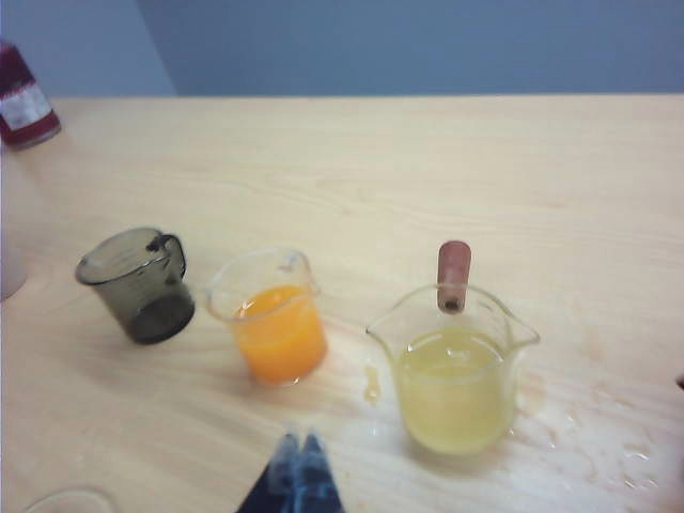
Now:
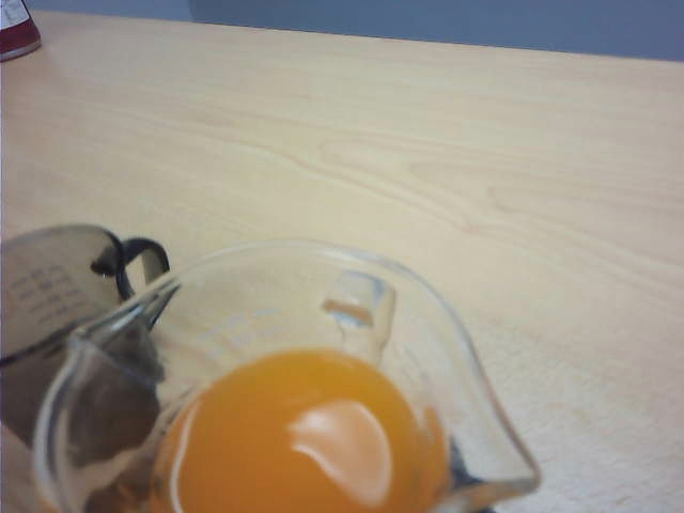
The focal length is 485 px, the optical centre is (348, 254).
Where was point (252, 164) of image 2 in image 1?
[223, 193]
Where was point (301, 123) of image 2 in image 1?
[253, 164]
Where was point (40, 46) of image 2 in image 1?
[60, 129]
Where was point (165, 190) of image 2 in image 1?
[171, 216]
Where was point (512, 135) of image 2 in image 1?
[379, 156]
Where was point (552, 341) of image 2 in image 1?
[374, 258]
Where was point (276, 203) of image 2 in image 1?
[238, 214]
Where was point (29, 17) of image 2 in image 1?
[51, 108]
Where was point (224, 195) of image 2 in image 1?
[208, 214]
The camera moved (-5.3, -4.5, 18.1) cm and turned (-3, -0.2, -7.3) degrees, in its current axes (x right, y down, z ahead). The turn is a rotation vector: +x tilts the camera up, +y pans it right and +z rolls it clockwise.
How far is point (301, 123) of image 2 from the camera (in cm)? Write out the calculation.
In image 1: (253, 164)
Lens distortion: small
Without the rotation = (253, 164) rotated by (3, 0.2, 7.3) degrees = (268, 126)
Disparity in x = 268 − 301 = -33 px
Pixels from centre = 268 − 348 = -80 px
Depth = (focal length × move right − pixels from centre × move ahead) ÷ disparity = (485 × (-5.3) − (-80) × 18.1) ÷ (-33) = (-2570.5 − (-1448)) ÷ (-33) = -1122.5 ÷ (-33) = 34.0 cm
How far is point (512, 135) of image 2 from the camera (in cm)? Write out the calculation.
In image 1: (379, 156)
Lens distortion: small
Without the rotation = (379, 156) rotated by (3, 0.2, 7.3) degrees = (395, 134)
Disparity in x = 395 − 512 = -117 px
Pixels from centre = 395 − 348 = 47 px
Depth = (focal length × move right − pixels from centre × move ahead) ÷ disparity = (485 × (-5.3) − 47 × 18.1) ÷ (-117) = (-2570.5 − 850.7) ÷ (-117) = -3421.2 ÷ (-117) = 29.2 cm
